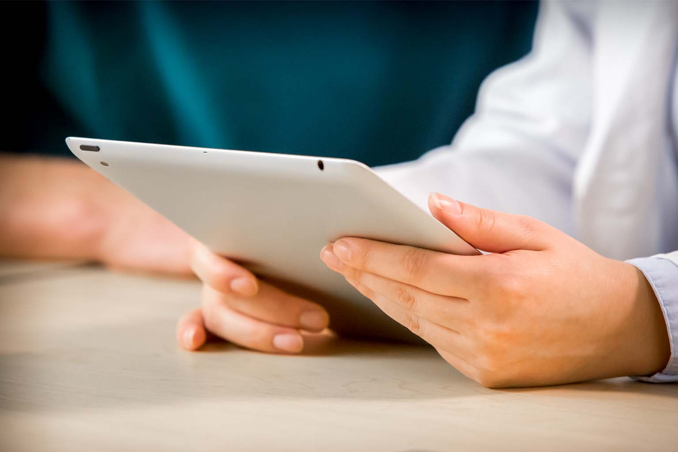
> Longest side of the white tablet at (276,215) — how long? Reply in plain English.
Lengthwise, the white tablet at (276,215) comes in at around 245mm.
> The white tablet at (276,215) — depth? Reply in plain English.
From the viewpoint of this photo, the white tablet at (276,215) is 512mm away.
